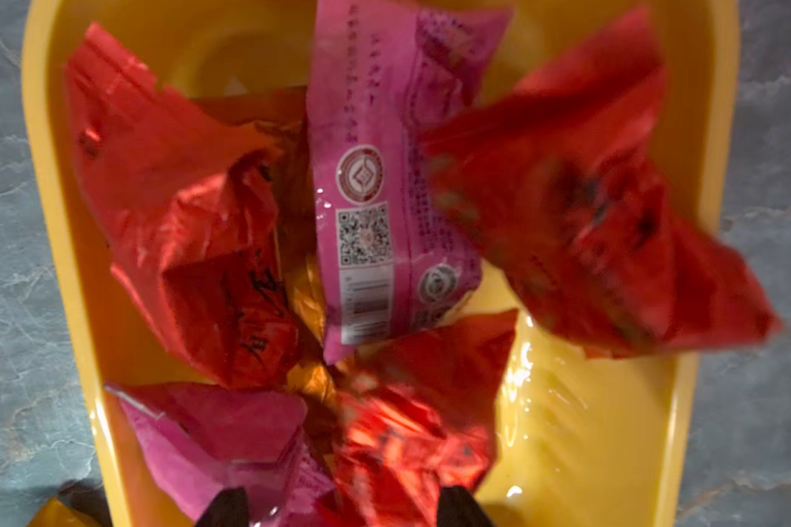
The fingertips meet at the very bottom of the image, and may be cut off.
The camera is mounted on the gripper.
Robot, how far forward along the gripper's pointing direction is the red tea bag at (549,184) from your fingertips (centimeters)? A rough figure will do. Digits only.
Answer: 3
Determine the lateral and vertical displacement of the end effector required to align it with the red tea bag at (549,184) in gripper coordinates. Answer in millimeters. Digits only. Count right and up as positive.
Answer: (45, 64)
